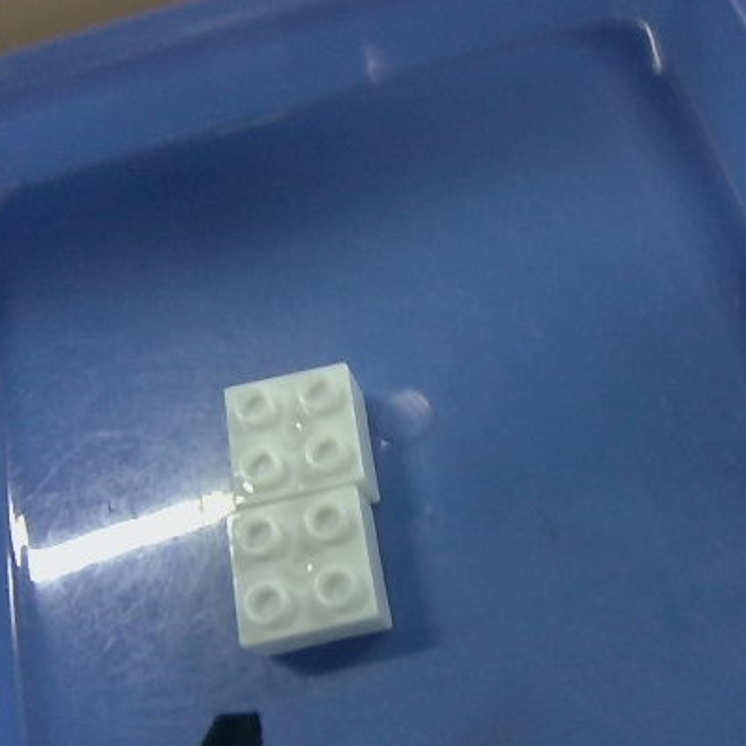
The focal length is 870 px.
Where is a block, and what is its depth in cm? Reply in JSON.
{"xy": [302, 552], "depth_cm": 20.4}
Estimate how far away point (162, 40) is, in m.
0.254
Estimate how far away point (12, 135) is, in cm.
26.4
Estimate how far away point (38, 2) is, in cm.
31.0
